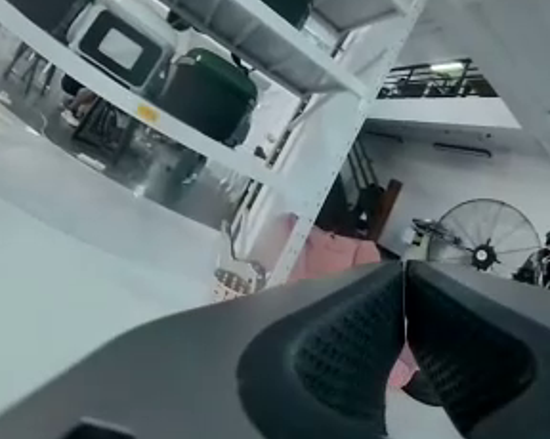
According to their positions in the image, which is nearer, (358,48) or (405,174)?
(358,48)

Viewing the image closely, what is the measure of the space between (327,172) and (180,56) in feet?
2.238

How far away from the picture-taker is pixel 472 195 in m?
4.305

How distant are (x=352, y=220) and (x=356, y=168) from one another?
1.277 meters

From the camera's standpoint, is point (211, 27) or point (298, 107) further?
point (298, 107)

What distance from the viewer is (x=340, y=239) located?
1763 millimetres

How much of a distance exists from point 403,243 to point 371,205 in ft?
3.312

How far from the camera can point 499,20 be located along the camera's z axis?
5.055 feet

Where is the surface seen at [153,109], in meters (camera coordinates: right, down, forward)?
(-0.359, -0.284, 0.834)

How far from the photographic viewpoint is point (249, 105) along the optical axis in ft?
3.477

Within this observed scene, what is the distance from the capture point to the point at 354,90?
39.86 inches

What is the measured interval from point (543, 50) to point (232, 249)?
2.966m

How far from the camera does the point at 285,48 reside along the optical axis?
106.0cm

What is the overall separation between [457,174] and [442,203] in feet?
2.063

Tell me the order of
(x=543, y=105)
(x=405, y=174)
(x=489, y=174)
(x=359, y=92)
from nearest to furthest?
(x=359, y=92)
(x=543, y=105)
(x=489, y=174)
(x=405, y=174)

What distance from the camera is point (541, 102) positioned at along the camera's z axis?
220.1cm

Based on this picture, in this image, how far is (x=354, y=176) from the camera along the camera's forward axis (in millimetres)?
6310

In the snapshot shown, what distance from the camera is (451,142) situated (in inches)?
185.56

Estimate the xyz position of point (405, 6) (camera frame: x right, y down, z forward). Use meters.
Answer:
(0.496, -0.901, 0.926)

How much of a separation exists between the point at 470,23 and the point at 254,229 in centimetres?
227.7

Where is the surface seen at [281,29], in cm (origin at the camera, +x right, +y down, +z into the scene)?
(-2.1, -60.2, 84.5)

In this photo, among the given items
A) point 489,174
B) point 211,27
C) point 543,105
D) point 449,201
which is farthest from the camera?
point 449,201

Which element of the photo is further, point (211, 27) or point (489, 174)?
point (489, 174)
